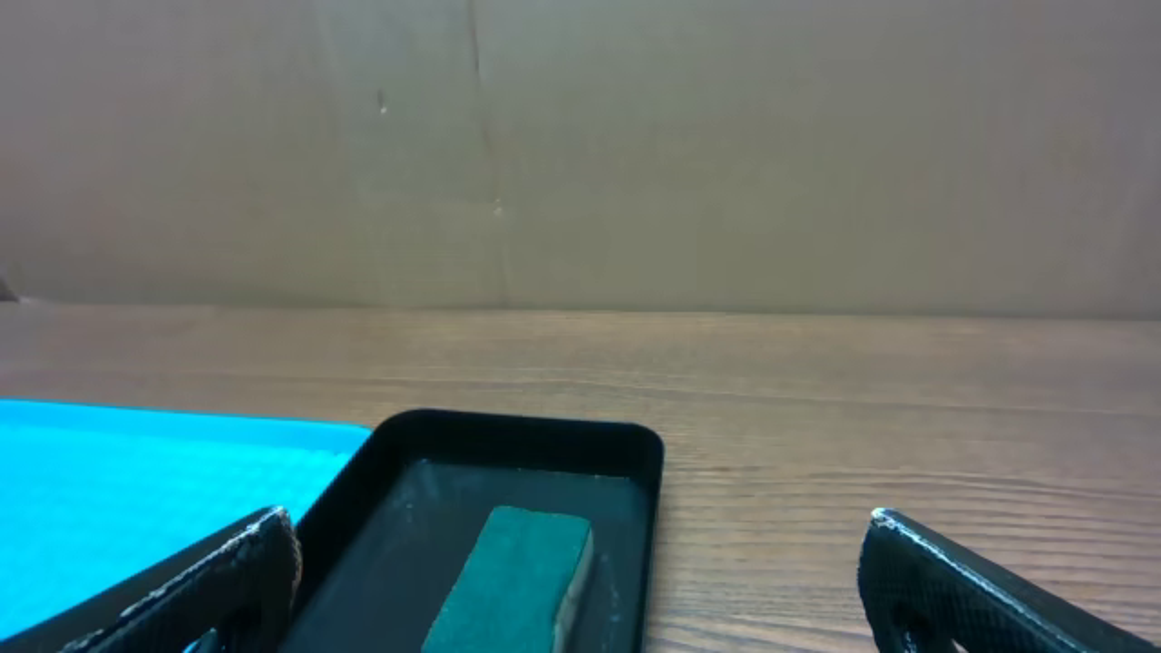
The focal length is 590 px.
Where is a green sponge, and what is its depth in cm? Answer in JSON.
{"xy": [510, 606], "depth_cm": 26.7}
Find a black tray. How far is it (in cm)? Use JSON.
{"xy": [445, 465], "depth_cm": 40.8}
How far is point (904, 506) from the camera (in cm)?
35.2
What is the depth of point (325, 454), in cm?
42.7
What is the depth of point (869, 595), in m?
0.09
